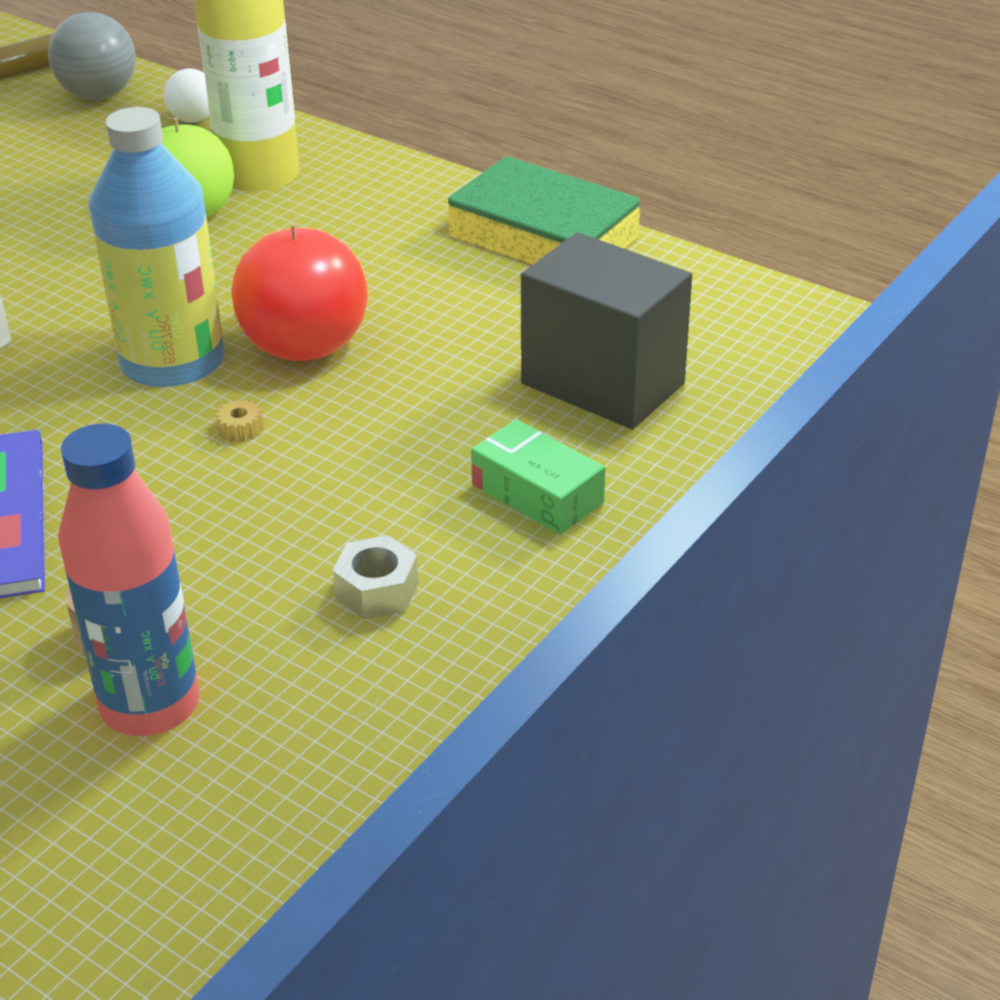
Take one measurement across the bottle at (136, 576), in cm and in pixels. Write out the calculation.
Real span ≈ 4.8 cm
Endpoints: (70, 590), (177, 568)
Span in the image = √((177 − 70)² + (590 − 568)²) = 109 px
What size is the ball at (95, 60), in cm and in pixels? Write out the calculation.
Real span ≈ 6.6 cm
Endpoints: (60, 24), (123, 88)
Span in the image = √((123 − 60)² + (88 − 24)²) = 90 px
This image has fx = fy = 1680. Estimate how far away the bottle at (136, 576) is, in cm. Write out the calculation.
Depth = focal length × real span ÷ span in the image = 1680 × 4.8 ÷ 109 = 74.0 cm
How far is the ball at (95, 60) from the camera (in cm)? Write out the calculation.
Depth = focal length × real span ÷ span in the image = 1680 × 6.6 ÷ 90 = 123.2 cm
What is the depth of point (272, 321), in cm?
100.3
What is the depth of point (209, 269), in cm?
100.8
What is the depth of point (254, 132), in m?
1.19
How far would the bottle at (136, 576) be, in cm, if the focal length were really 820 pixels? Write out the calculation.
Depth = focal length × real span ÷ span in the image = 820 × 4.8 ÷ 109 = 36.1 cm
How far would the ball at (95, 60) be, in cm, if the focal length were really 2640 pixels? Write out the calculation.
Depth = focal length × real span ÷ span in the image = 2640 × 6.6 ÷ 90 = 193.6 cm
